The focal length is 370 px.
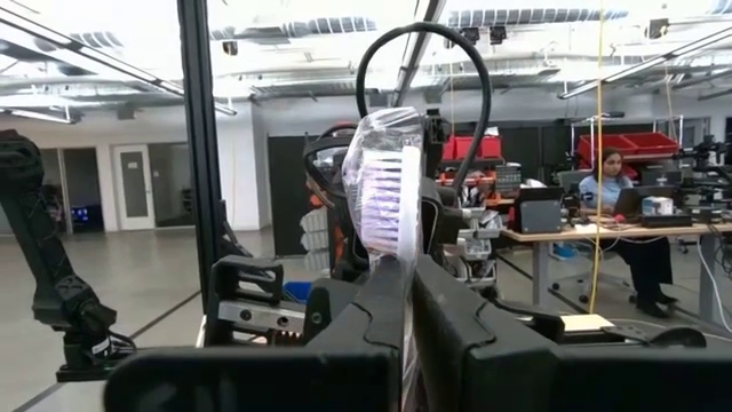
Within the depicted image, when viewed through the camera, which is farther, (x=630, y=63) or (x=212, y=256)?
(x=630, y=63)

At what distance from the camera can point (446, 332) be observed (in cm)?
6.8

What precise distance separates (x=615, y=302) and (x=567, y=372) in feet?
11.69

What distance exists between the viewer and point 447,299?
0.248 feet

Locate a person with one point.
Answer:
(611, 187)

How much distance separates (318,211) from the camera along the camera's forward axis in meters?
2.68

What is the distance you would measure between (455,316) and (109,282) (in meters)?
4.92

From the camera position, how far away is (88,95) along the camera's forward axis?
4.61m

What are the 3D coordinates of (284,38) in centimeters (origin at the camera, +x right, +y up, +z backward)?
(-86.3, 173.9, -378.6)

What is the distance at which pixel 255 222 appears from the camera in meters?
5.36

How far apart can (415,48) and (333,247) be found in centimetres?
240.6

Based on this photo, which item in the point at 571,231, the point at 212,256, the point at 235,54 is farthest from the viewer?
the point at 235,54

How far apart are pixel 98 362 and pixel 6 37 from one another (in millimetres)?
4470

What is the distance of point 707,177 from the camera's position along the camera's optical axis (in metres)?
2.88

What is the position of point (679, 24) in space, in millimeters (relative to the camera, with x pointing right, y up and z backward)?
(3354, 1964, -3936)

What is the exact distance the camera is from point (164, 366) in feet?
0.11

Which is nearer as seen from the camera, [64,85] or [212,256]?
[212,256]

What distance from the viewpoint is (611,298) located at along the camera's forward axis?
302.8cm
